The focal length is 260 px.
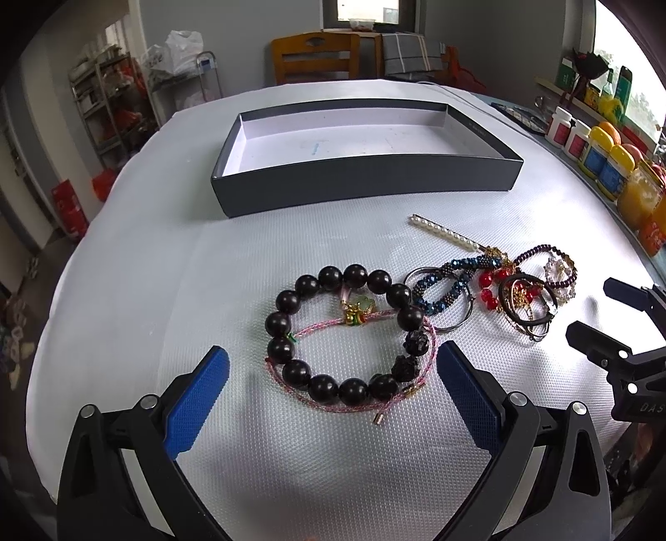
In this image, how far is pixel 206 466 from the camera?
0.095 meters

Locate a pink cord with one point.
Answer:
(327,324)

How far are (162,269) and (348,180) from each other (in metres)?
0.166

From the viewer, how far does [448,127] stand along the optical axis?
1.003 ft

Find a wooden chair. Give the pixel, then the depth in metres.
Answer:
(316,58), 0.902 metres

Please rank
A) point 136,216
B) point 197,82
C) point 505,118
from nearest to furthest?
point 136,216
point 505,118
point 197,82

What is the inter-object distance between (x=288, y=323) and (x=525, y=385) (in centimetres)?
14.8

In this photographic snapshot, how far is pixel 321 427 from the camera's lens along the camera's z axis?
111mm

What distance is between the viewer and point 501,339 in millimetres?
132

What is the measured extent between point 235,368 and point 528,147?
53.3 centimetres

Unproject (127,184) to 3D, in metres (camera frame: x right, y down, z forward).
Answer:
(-0.304, -0.134, 0.271)

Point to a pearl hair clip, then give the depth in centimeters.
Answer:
(444, 232), 18.2 centimeters

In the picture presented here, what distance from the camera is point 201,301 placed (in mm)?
156

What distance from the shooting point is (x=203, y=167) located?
26.4 cm

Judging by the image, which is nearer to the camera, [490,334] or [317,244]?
[490,334]

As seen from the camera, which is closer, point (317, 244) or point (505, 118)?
point (317, 244)

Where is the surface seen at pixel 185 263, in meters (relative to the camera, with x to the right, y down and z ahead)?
(-0.114, -0.009, 0.176)

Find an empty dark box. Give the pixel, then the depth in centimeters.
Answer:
[366, 183], 19.8 centimeters

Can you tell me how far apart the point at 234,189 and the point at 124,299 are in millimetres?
130

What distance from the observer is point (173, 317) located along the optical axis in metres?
0.149

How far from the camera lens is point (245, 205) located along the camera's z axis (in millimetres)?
194

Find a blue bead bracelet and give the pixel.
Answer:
[454, 279]
